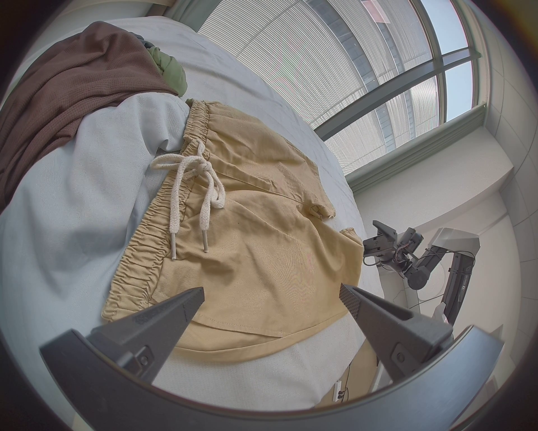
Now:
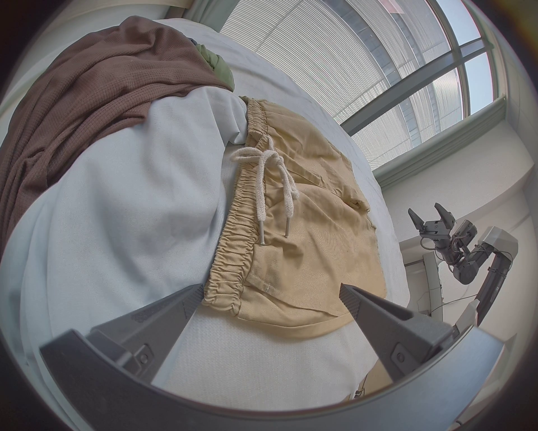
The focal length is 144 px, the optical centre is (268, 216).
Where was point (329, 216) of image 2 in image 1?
[275, 226]
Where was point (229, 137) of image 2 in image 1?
[158, 145]
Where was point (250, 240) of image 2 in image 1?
[159, 252]
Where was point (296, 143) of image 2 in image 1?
[242, 147]
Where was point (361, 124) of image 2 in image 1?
[336, 129]
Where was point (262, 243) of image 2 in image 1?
[174, 257]
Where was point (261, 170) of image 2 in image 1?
[178, 177]
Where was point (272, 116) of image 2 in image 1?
[215, 118]
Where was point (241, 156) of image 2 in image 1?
[164, 164]
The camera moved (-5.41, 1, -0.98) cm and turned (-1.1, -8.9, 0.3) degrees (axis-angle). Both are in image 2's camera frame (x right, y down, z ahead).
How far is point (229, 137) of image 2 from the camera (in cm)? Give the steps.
In image 1: (158, 145)
Lens distortion: too large to triangulate
Depth ~ 14.1 cm
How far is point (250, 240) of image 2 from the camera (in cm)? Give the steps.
In image 1: (159, 252)
Lens distortion: too large to triangulate
Depth ~ 11.4 cm
